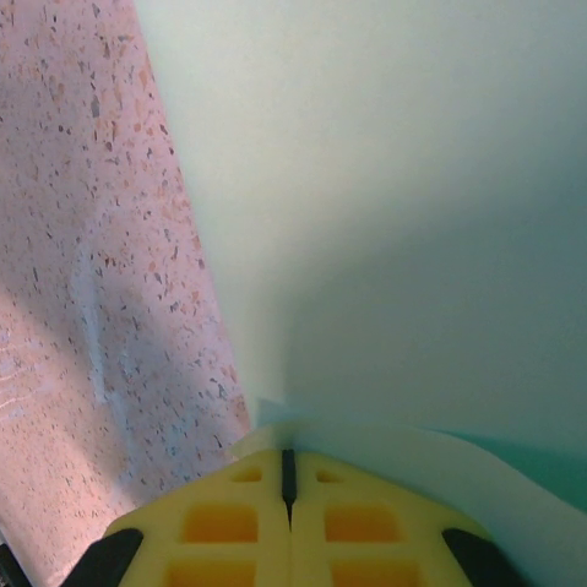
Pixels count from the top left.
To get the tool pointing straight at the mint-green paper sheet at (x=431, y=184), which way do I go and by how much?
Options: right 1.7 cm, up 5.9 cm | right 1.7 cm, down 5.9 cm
right 1.7 cm, up 5.9 cm
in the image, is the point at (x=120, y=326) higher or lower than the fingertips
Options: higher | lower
higher
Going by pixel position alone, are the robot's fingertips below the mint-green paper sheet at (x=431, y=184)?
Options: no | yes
yes
